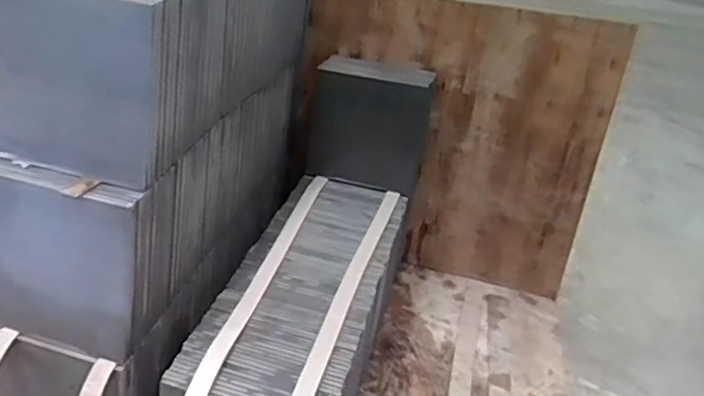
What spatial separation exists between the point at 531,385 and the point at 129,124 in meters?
1.55

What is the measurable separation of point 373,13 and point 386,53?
0.590 ft

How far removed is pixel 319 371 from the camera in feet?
4.06

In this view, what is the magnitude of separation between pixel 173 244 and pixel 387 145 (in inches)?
54.83

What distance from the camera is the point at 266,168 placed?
1938mm

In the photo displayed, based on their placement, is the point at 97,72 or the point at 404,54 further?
the point at 404,54

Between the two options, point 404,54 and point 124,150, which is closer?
point 124,150

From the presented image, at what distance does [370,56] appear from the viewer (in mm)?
2126

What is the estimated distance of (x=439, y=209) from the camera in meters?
2.52

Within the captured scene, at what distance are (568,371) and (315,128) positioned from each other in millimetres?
1422

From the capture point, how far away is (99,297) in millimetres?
1104

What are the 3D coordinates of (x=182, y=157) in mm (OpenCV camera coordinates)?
(-355, -85, 1216)

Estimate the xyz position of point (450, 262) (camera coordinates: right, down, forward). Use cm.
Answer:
(43.1, 28.0, 262.7)

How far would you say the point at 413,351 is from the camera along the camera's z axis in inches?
80.52

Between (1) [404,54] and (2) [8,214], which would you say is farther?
(1) [404,54]

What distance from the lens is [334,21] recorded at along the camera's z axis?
1981 millimetres

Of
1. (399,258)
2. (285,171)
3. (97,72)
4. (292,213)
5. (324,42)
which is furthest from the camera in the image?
(399,258)

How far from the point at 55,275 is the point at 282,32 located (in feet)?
3.33

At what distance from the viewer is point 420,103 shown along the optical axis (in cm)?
226.9

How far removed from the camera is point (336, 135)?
2.51 m

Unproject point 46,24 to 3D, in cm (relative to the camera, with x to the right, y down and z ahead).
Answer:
(-52.0, -29.6, 96.4)

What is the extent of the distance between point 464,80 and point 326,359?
1320 millimetres

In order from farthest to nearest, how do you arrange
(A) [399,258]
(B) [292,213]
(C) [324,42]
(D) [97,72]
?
(A) [399,258]
(C) [324,42]
(B) [292,213]
(D) [97,72]
